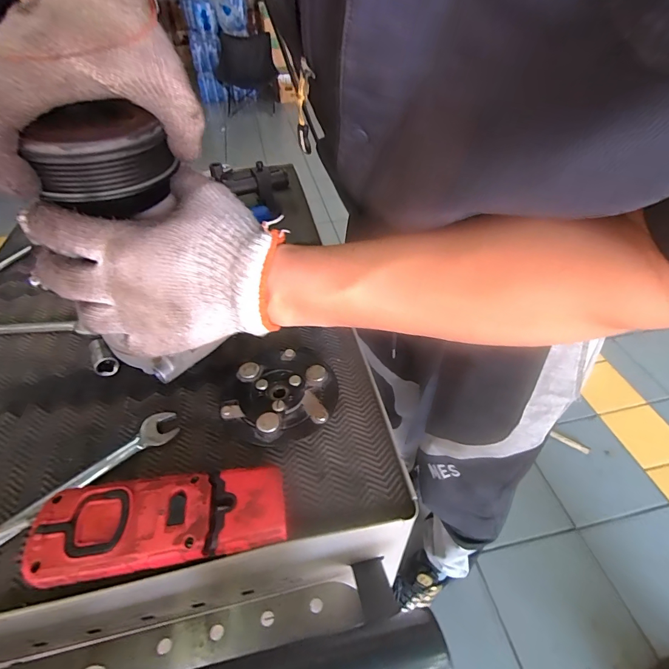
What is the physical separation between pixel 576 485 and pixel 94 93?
4.468 ft

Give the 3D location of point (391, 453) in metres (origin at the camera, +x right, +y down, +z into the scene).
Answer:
(0.046, 0.096, 0.307)

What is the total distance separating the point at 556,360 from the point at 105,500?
1.289ft

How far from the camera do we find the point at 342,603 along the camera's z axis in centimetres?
31.2

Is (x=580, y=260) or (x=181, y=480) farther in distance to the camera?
(x=181, y=480)

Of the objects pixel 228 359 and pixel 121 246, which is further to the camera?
pixel 228 359

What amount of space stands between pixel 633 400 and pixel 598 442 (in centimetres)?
26.4

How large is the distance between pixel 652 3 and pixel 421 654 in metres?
0.306

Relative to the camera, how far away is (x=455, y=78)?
0.163 meters

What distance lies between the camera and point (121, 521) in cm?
24.7

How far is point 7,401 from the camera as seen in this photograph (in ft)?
1.149

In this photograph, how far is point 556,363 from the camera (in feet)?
1.203

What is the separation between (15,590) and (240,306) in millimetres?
235

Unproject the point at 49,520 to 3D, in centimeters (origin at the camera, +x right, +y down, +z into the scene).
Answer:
(-18.5, 12.1, 24.6)

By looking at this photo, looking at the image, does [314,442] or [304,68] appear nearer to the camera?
[304,68]

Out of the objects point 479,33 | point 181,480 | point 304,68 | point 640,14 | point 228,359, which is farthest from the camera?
point 228,359

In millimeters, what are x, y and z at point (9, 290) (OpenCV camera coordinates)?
(-412, -56, 481)

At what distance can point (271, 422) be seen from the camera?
300 mm

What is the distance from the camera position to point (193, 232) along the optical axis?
9.81 inches

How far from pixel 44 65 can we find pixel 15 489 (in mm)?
291

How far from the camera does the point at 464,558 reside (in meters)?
0.797

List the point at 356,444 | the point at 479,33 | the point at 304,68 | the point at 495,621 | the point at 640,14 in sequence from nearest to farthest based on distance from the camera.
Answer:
1. the point at 640,14
2. the point at 479,33
3. the point at 304,68
4. the point at 356,444
5. the point at 495,621

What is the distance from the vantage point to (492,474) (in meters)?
0.544
